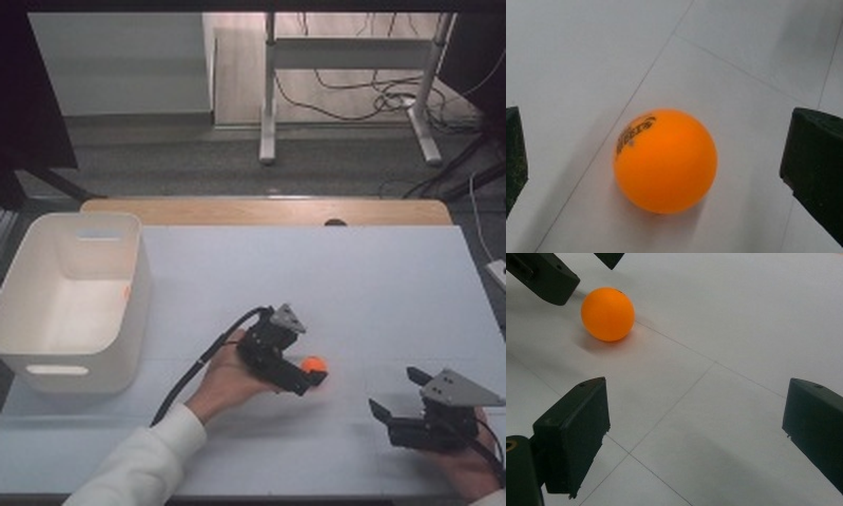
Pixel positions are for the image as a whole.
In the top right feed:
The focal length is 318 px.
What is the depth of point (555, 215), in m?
0.128
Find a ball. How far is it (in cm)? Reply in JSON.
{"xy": [665, 160], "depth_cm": 10.6}
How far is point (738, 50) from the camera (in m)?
0.184
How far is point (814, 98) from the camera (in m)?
0.180
